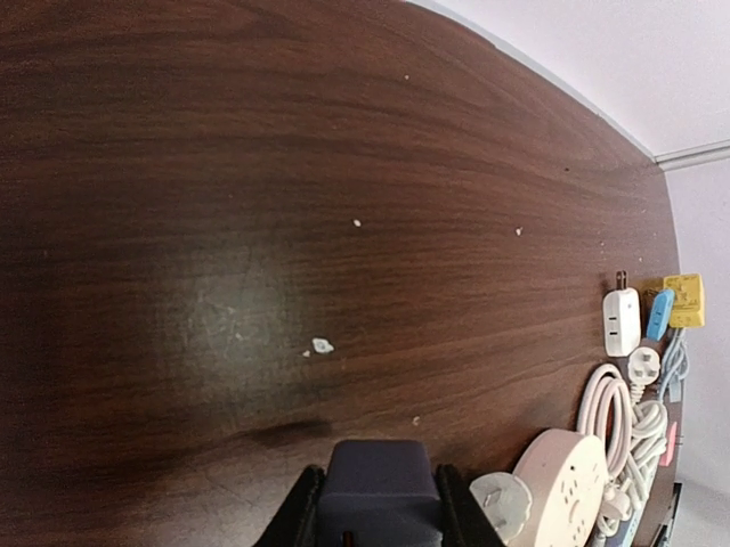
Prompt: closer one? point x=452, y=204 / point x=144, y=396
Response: point x=144, y=396

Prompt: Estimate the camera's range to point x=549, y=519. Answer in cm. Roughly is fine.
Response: 17

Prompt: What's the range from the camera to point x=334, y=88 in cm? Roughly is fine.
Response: 14

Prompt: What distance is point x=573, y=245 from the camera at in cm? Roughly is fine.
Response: 26

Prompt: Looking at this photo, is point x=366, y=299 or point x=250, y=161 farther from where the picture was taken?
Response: point x=366, y=299

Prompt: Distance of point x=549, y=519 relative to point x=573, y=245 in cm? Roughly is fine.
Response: 19

